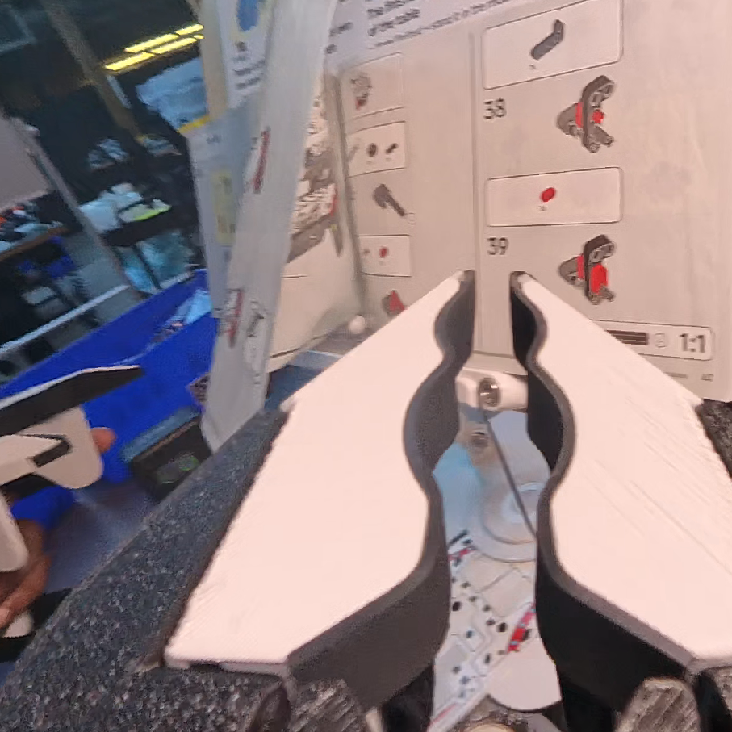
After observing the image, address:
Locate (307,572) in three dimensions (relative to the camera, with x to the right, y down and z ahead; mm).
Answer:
(-5, 22, 75)

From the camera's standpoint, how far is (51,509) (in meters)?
0.729

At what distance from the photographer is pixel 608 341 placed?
4.08 inches

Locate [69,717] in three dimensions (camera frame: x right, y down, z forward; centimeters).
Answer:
(-2.5, 3.1, 6.6)

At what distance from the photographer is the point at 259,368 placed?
0.262 m

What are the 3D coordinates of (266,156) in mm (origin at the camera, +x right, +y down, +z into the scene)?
(-33, -79, 253)

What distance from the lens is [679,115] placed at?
0.557 ft

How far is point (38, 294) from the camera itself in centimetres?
370.5

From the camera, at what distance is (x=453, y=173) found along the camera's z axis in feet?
0.789

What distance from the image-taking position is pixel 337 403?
0.099 m

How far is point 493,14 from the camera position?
215 mm

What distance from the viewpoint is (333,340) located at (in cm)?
32.3
